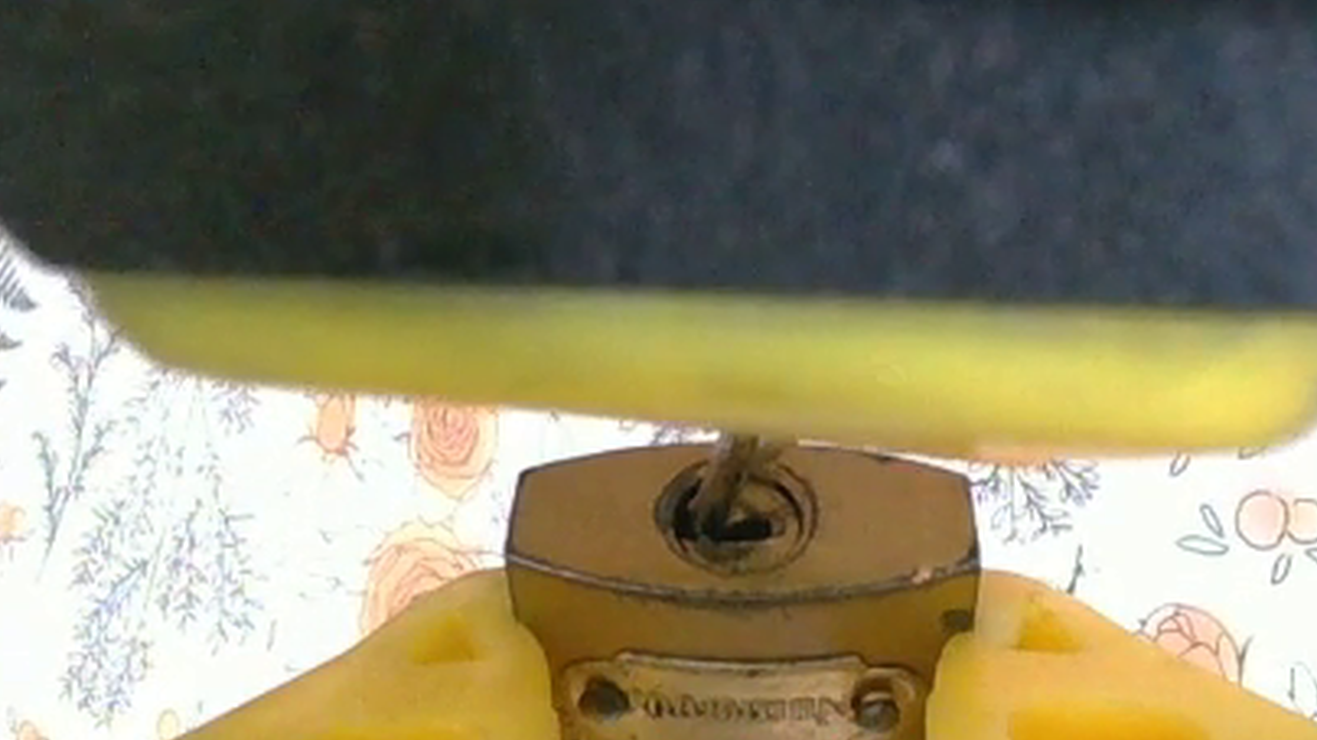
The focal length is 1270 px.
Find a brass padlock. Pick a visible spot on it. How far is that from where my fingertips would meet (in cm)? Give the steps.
Where the fingertips would meet: at (742, 652), depth ~ 9.4 cm
Brass padlock: at (741, 660), depth ~ 7.7 cm
Forward = object depth - fingertip depth = 7.7 - 9.4 = -1.7 cm
Right of the fingertips ~ 0.0 cm
Down from the fingertips ~ -0.5 cm
Straight-line distance = sqrt(forward**2 + right**2 + down**2) = sqrt((-1.7)**2 + 0.0**2 + (-0.5)**2) = 1.8 cm
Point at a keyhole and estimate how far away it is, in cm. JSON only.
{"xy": [748, 510], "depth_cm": 8.2}
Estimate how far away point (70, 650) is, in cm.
33.9
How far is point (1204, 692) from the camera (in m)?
0.073
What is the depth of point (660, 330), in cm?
3.2
